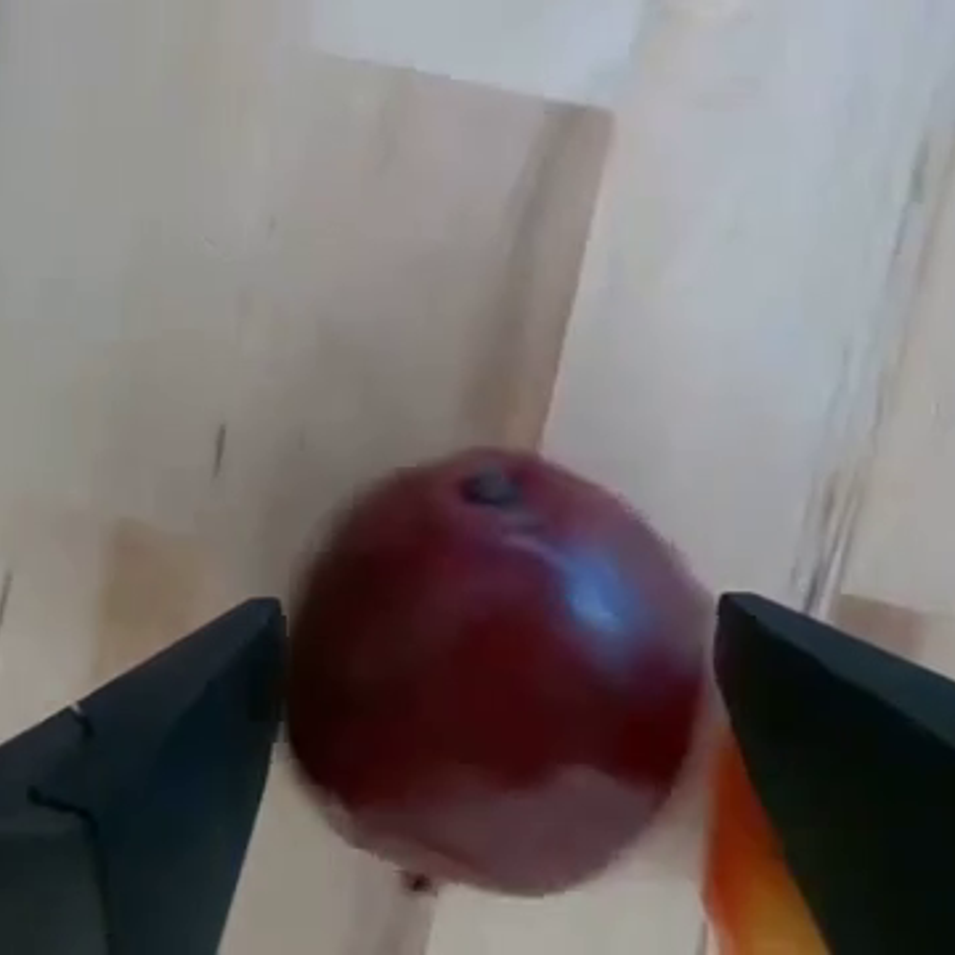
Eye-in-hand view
How far to the side of the end effector does the dark red fruit at (502, 619) lie?
=> About 4 mm to the left, I think.
To aim at the dark red fruit at (502, 619), must I shift up or down in what my camera sees?
=> Up, in its own frame.
